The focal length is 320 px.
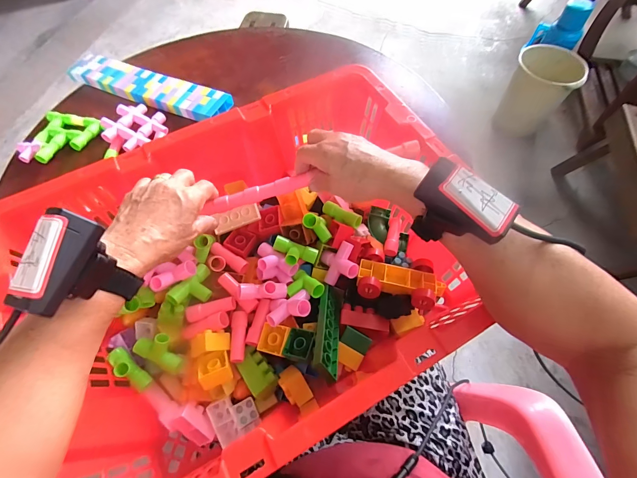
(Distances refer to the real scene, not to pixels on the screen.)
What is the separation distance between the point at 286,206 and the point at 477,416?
403mm

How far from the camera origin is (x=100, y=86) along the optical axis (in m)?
0.639

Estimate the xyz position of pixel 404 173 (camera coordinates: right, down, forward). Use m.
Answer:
(0.077, -0.059, 0.285)

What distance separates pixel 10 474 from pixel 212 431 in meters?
0.181

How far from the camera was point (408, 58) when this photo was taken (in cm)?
150.2

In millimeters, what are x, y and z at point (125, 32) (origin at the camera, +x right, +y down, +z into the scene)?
(-941, -1011, 1556)

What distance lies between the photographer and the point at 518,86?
1.136 metres

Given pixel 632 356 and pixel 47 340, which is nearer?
pixel 632 356

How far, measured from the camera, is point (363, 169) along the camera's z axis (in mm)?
299

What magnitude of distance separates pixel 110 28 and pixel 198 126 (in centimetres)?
174.3

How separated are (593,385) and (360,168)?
0.238 meters

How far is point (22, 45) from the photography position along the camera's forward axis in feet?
4.919

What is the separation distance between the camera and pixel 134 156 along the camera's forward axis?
0.362 m

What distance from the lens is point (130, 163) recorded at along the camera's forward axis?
359mm

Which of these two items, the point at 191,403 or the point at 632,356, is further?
the point at 191,403

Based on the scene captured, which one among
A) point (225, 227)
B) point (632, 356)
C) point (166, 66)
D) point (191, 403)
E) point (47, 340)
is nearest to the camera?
point (632, 356)

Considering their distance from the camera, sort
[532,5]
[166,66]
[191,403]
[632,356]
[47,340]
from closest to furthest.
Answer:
[632,356], [47,340], [191,403], [166,66], [532,5]

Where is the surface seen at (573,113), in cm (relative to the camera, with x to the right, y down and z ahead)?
(98.8, -48.7, 123.1)

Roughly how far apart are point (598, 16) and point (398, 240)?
1410 mm

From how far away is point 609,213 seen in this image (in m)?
0.953

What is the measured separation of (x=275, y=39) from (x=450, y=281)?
0.654 m

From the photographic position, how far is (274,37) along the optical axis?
73.1 cm

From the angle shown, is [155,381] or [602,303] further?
[155,381]
